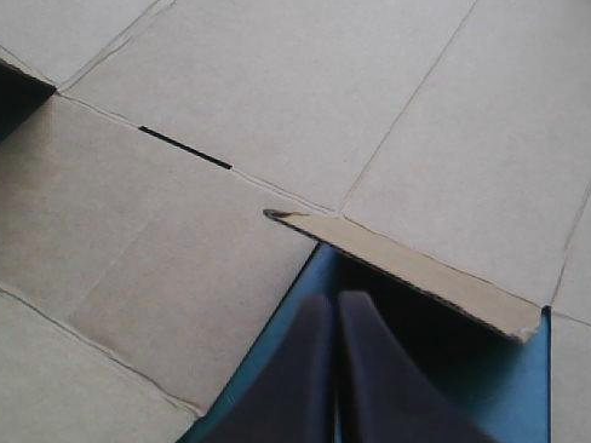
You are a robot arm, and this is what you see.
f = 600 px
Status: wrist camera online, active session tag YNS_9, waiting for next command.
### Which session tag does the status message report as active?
YNS_9

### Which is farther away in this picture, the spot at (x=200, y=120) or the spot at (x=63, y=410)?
The spot at (x=200, y=120).

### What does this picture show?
A close view of flat, greyish-brown cardboard panels with creases and slots, with a dark blue-green area showing through an opening near a blurry dark gripper.

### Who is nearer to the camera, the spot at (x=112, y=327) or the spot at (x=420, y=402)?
The spot at (x=420, y=402).

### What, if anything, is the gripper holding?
The gripper does not appear to be holding anything.

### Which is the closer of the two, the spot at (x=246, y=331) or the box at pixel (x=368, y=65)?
The spot at (x=246, y=331).

